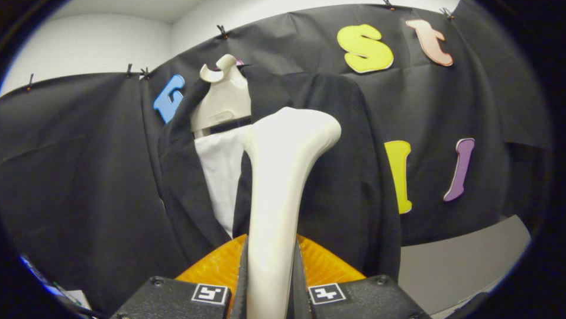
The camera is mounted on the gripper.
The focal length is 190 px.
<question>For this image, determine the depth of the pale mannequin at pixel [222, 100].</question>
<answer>Approx. 28.6cm</answer>
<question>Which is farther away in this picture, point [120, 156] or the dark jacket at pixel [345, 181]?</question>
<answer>Point [120, 156]</answer>
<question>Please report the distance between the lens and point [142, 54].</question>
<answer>Approx. 84.7cm</answer>
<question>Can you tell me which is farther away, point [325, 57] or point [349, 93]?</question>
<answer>Point [325, 57]</answer>
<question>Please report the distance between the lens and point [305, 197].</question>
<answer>Approx. 23.1cm</answer>
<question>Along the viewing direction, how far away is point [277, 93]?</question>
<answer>Approx. 24.8cm</answer>
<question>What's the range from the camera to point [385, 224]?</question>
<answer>Approx. 21.6cm</answer>
